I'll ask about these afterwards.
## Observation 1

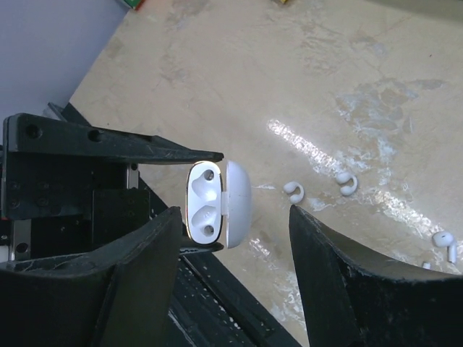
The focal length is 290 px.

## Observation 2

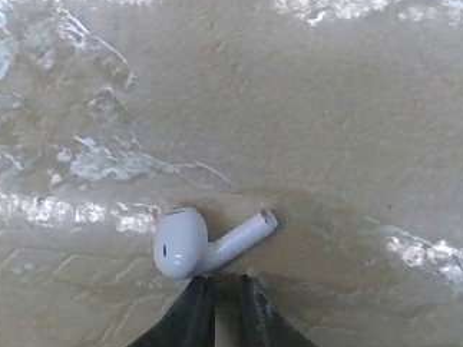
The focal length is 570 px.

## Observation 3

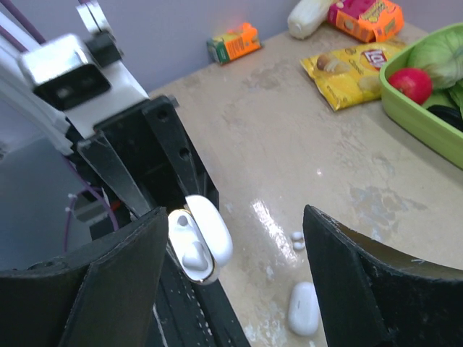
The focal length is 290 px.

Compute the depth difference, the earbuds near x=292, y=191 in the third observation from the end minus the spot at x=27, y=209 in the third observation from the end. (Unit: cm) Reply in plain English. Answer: From the viewpoint, the earbuds near x=292, y=191 in the third observation from the end is farther than the spot at x=27, y=209 in the third observation from the end by approximately 19.0 centimeters.
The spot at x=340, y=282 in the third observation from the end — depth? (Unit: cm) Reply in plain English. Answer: The estimated depth of the spot at x=340, y=282 in the third observation from the end from the camera is 7.5 centimeters.
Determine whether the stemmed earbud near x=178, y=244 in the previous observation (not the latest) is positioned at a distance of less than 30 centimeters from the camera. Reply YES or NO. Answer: YES
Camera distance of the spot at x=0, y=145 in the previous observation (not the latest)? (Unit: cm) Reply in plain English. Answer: The spot at x=0, y=145 in the previous observation (not the latest) lies at roughly 15.5 centimeters from the camera.
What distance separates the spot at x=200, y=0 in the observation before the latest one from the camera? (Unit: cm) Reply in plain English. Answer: Measured from the camera, the spot at x=200, y=0 in the observation before the latest one is 14.0 centimeters away.
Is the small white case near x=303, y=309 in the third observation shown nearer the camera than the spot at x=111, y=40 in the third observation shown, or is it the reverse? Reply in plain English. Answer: Depth-wise, of the small white case near x=303, y=309 in the third observation shown and the spot at x=111, y=40 in the third observation shown, the nearer is the spot at x=111, y=40 in the third observation shown.
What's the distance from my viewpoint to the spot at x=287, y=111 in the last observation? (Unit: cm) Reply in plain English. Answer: The spot at x=287, y=111 in the last observation appears at a camera distance of 60.6 centimeters.
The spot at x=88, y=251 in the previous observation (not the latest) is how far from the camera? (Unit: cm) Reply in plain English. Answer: Looking through the camera, the spot at x=88, y=251 in the previous observation (not the latest) is about 15.6 centimeters away.
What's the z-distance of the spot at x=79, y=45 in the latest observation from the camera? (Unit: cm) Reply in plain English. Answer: As far as I can tell, the spot at x=79, y=45 in the latest observation is 17.6 centimeters from the camera.
